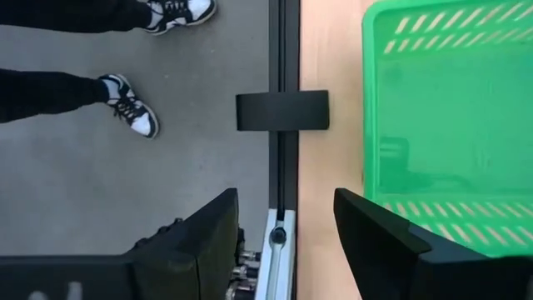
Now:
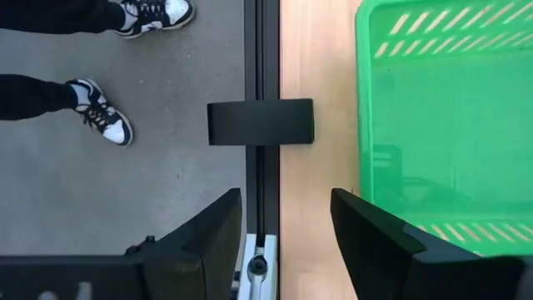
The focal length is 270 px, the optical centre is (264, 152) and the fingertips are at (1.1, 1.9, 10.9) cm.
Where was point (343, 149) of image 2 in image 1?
[355, 134]
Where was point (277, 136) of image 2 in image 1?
[297, 123]
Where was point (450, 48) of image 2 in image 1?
[452, 44]
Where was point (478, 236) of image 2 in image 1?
[477, 214]
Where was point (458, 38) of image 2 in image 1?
[458, 35]
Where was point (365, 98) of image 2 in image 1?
[369, 96]
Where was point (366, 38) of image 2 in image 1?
[371, 40]
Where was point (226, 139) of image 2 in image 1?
[253, 125]
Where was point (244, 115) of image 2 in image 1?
[268, 104]
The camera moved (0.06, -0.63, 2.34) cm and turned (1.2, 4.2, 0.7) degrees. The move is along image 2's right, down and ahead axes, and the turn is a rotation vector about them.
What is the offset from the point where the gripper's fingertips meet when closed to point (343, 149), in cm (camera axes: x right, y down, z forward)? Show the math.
In image 1: (355, 134)
Lens distortion: small
Without the rotation = (355, 134) rotated by (-1.2, -4.2, -0.7) degrees = (333, 139)
Parallax in x = 333 - 343 = -10 px
Pixels from centre = 333 - 264 = 69 px
Depth = (focal length * move right - pixels from centre * move ahead) / parallax = (270 * 0.06 - 69 * 2.34) / (-10) = (16.2 - 161.46) / (-10) = -145.26 / (-10) = 14.5 cm
Right of the camera = (x - centre x) * depth / focal length = (343 - 264) * 14.5 / 270 = 4.2 cm
Down from the camera = (y - centre y) * depth / focal length = (149 - 152) * 14.5 / 270 = -0.2 cm
Offset = (right, down, depth) - fingertips = (4.2, -0.2, 14.5) - (1.1, 1.9, 10.9) = (3.1, -2.1, 3.6) cm
Between the fingers? no
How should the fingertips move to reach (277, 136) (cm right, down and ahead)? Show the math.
In image 1: (297, 123)
Lens distortion: small
Without the rotation = (297, 123) rotated by (-1.2, -4.2, -0.7) degrees = (277, 129)
Parallax in y = 129 - 136 = -7 px, too small to triangulate
Estimated depth: about 14.7 cm
Right of the camera = (x - centre x) * depth / focal length = (277 - 264) * 14.7 / 270 = 0.7 cm
Down from the camera = (y - centre y) * depth / focal length = (136 - 152) * 14.7 / 270 = -0.9 cm
Offset = (right, down, depth) - fingertips = (0.7, -0.9, 14.7) - (1.1, 1.9, 10.9) = (-0.4, -2.8, 3.8) cm
Between the fingers? no
